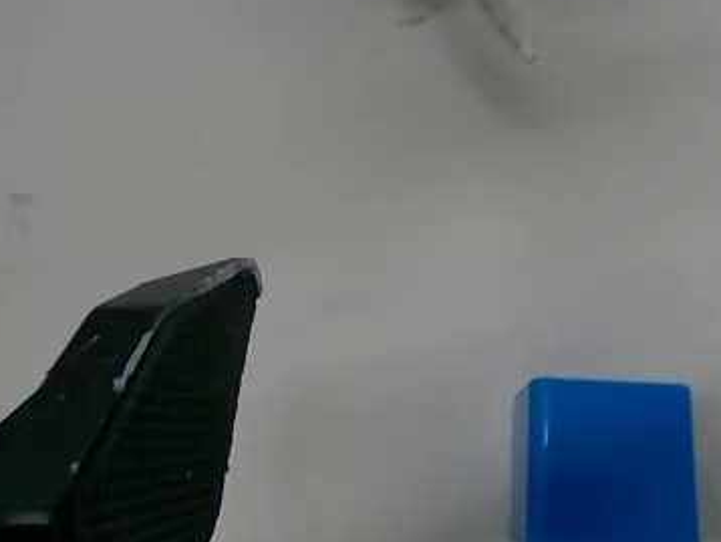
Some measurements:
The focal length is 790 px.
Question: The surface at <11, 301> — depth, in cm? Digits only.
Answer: 16.9

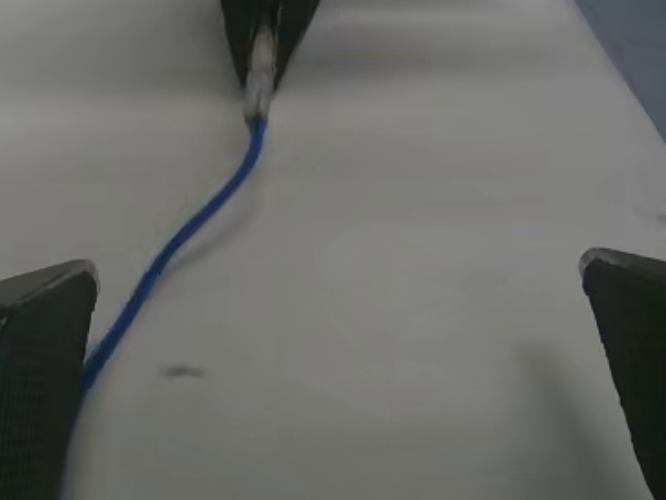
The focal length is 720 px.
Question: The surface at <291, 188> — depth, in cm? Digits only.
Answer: 14.1

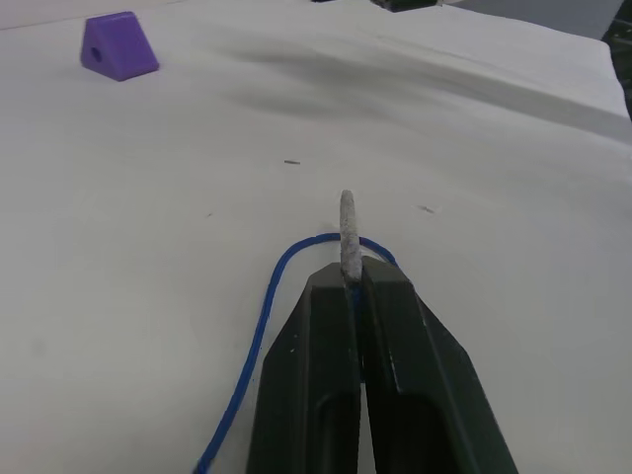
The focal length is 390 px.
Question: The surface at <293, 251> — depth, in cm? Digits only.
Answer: 12.8

